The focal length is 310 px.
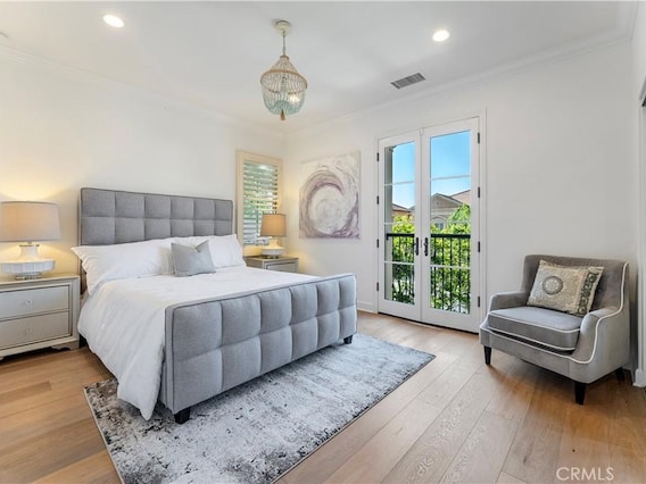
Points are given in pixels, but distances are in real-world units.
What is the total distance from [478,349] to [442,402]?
1.10 m

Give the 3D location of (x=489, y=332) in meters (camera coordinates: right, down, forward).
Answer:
(1.32, 0.72, 2.44)

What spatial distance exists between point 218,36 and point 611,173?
135 inches

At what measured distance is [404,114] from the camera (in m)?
3.79

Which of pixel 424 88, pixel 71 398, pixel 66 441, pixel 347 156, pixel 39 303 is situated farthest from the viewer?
pixel 347 156

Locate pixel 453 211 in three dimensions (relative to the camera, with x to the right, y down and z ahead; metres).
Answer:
(1.44, -0.33, 3.40)

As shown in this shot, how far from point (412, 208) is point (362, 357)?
1891 millimetres

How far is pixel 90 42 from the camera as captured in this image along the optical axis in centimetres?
276

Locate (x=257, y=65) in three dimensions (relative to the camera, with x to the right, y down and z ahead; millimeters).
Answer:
(-632, -1729, 3088)

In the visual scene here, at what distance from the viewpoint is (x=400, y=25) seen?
2.45 meters

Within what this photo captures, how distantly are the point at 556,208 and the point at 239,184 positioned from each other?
3824 mm

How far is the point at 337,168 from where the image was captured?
4448mm

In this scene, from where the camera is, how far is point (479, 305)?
3.21 m

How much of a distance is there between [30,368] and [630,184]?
4969 millimetres

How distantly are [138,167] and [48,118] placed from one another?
84cm

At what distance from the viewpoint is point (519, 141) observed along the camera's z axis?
116 inches

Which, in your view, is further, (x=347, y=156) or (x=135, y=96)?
(x=347, y=156)

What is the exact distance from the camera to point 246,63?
10.00 feet

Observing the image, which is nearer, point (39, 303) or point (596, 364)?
point (596, 364)

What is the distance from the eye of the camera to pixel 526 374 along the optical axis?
232 centimetres

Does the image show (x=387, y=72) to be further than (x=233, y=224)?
No

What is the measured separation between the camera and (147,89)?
11.9 feet

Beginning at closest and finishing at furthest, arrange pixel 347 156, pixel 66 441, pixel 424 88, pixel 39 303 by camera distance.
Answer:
pixel 66 441
pixel 39 303
pixel 424 88
pixel 347 156
